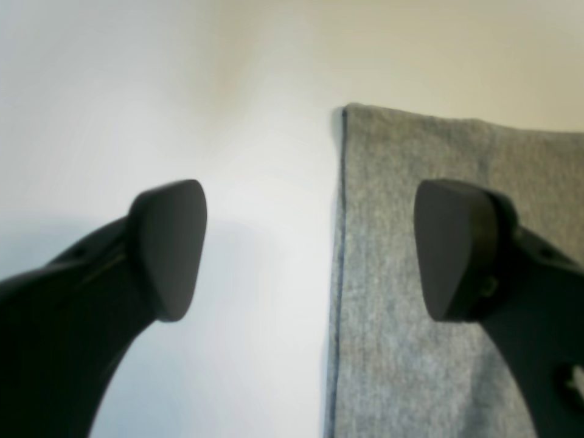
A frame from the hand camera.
**Question:** distance the T-shirt at (469,159) and the point at (430,387)
a. 8.5 cm
b. 5.6 cm
c. 3.7 cm
d. 12.8 cm
**Answer:** d

**Question:** Can you tell how far the T-shirt at (469,159) is from the camera?
a. 18.7 cm
b. 150.1 cm
c. 37.5 cm
d. 75.0 cm
**Answer:** a

**Question:** distance from the point at (459,412) to the point at (519,352)?
a. 2.9 cm
b. 5.7 cm
c. 11.2 cm
**Answer:** c

**Question:** So how far away from us is the point at (459,412) in this picture?
a. 15.2 cm
b. 9.7 cm
**Answer:** a

**Question:** Depth estimate for the point at (338,263), please.
a. 9.7 cm
b. 17.2 cm
**Answer:** b

**Question:** Where along the depth axis is the point at (430,387), counting from the camera?
a. 15.5 cm
b. 35.8 cm
c. 10.2 cm
d. 23.6 cm
**Answer:** a

**Question:** Given the point at (519,352) and the point at (539,215), return the one farther from the camera.
a. the point at (539,215)
b. the point at (519,352)
**Answer:** a

**Question:** Who's farther from the camera here, the point at (286,182) or the point at (179,393)?
a. the point at (286,182)
b. the point at (179,393)
**Answer:** a

